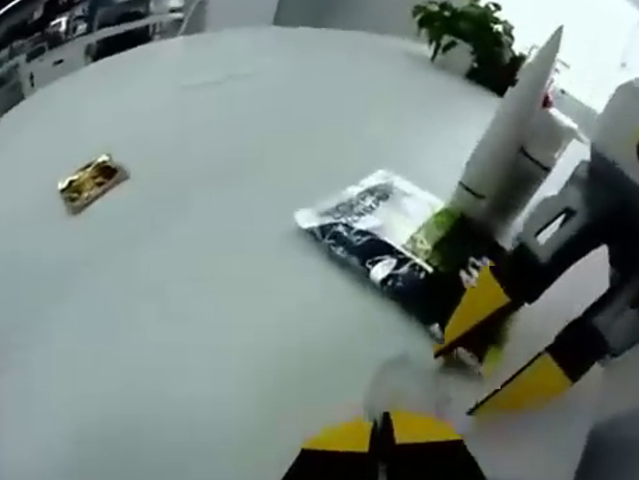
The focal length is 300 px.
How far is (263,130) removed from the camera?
28.6cm

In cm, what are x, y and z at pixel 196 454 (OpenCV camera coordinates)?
(-6.1, 9.1, 9.9)

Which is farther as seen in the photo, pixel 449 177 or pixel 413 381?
pixel 449 177

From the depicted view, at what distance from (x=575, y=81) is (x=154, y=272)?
2521 millimetres

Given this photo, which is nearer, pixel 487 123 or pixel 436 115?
pixel 436 115

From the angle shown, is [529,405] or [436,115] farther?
[436,115]

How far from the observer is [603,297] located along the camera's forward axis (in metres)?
0.084

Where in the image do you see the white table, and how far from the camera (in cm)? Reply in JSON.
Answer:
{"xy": [171, 347], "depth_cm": 13.2}

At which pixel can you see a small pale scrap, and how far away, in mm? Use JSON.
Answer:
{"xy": [401, 384], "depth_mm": 134}

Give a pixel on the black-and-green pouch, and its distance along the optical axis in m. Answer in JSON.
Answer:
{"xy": [378, 238], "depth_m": 0.198}

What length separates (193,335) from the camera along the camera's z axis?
0.139 meters

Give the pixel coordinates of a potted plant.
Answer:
(469, 28)

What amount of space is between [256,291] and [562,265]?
0.161 m

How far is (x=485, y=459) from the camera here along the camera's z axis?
0.342ft

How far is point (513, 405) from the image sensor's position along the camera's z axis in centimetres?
8.9

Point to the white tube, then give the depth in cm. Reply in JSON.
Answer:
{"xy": [512, 137], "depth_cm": 16.9}

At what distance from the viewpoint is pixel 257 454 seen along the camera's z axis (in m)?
0.104

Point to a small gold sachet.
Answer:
(90, 182)

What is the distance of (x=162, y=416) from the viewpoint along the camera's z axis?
108mm

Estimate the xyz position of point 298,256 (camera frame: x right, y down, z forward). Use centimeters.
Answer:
(-1.3, 1.0, 18.3)

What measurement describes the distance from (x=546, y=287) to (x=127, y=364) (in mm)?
216

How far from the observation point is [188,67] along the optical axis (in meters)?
0.439

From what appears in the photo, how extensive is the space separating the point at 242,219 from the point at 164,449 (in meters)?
0.148
